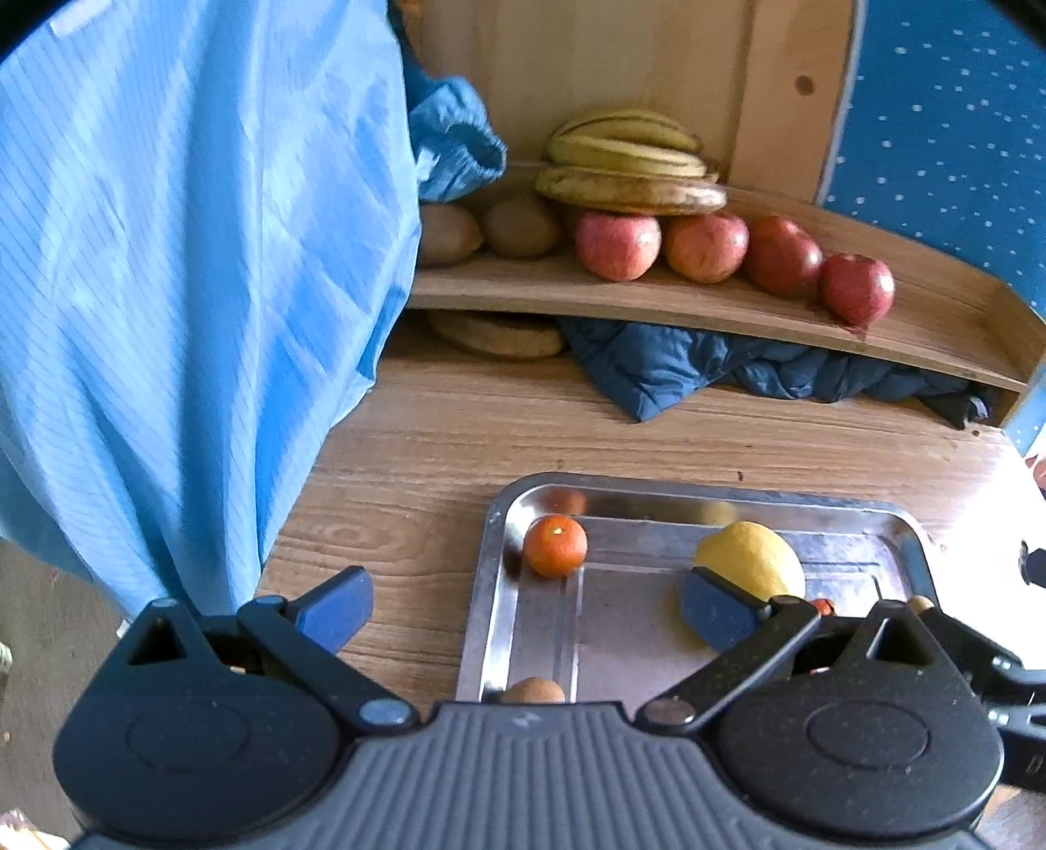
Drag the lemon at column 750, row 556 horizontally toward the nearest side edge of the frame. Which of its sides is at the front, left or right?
right

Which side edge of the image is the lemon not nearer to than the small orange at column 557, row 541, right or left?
left

